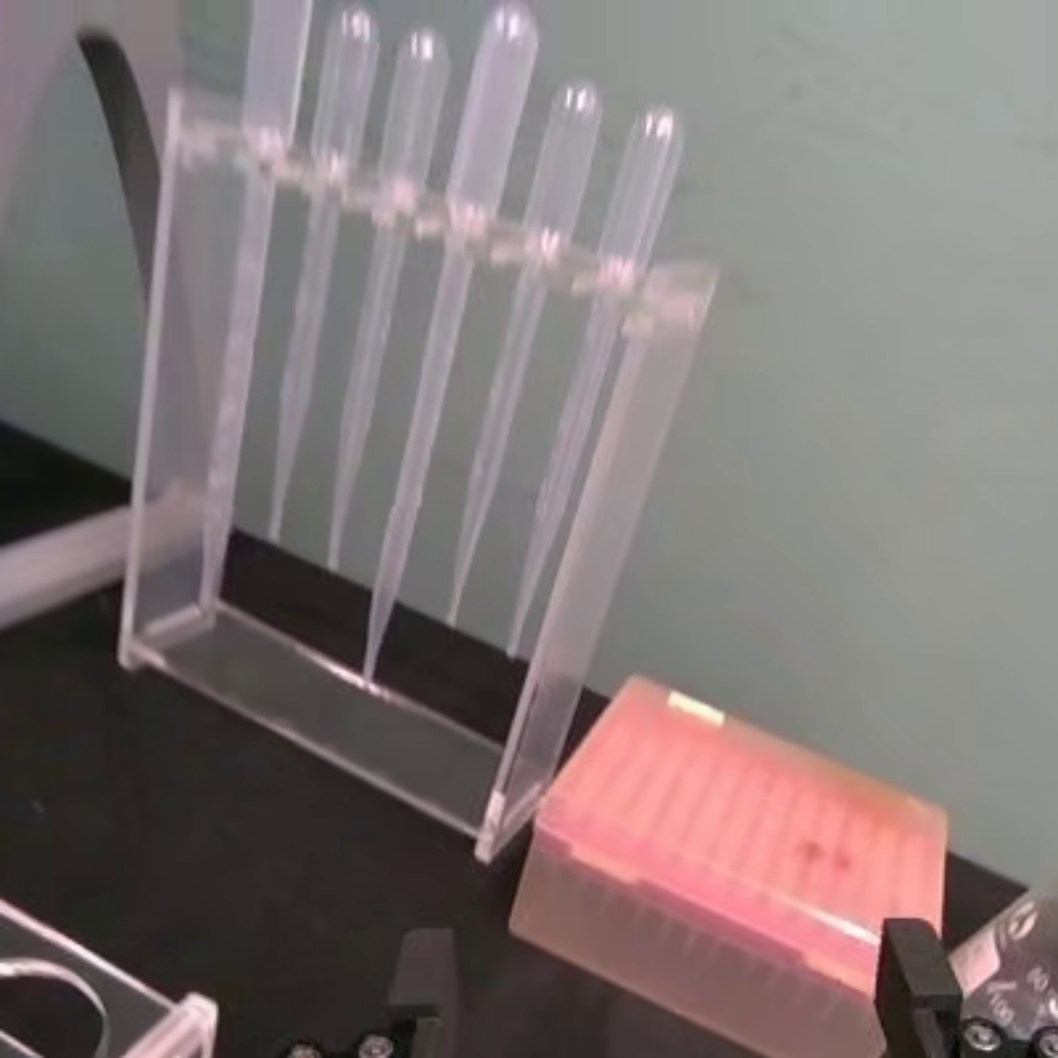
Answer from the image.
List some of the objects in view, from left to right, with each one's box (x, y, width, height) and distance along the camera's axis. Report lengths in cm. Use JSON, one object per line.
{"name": "clear acrylic pipette stand", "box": [119, 5, 596, 855], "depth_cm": 73.7}
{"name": "clear plastic pipette", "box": [198, 0, 113, 615], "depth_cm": 28.8}
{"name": "clear plastic pipette", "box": [269, 8, 108, 533], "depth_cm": 28.0}
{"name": "clear plastic pipette", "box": [330, 29, 119, 538], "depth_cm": 27.9}
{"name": "clear plastic pipette", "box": [364, 3, 174, 678], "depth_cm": 26.1}
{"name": "clear plastic pipette", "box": [449, 84, 153, 541], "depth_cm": 27.2}
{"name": "clear plastic pipette", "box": [507, 108, 176, 549], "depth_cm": 25.7}

